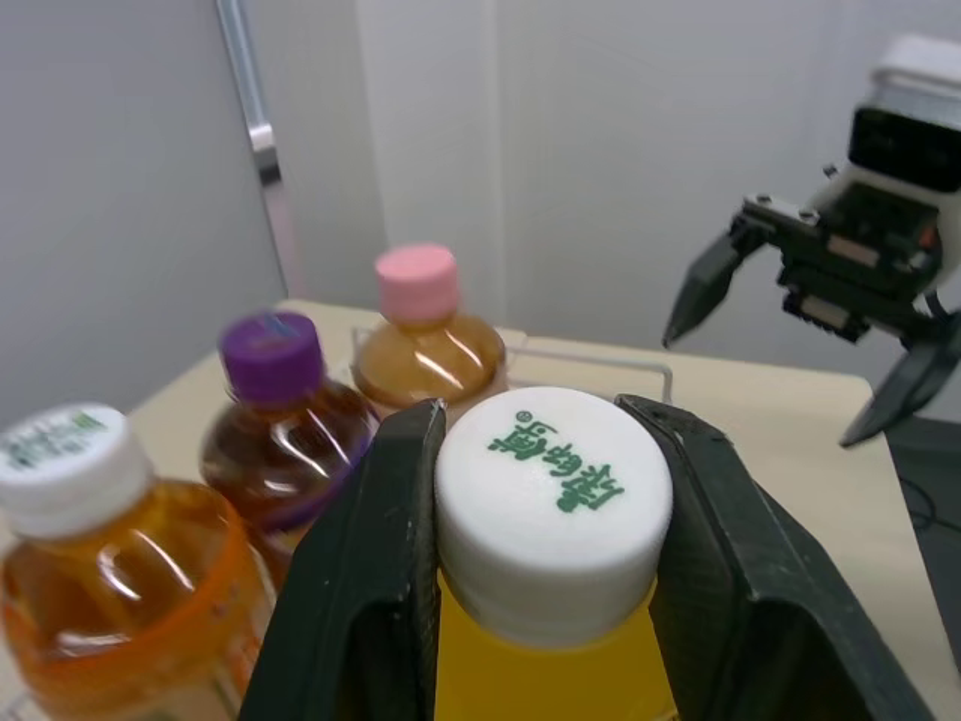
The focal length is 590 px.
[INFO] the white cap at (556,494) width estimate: 0.028 m.
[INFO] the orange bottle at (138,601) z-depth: 0.148 m.
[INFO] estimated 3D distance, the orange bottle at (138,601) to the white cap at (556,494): 0.130 m.
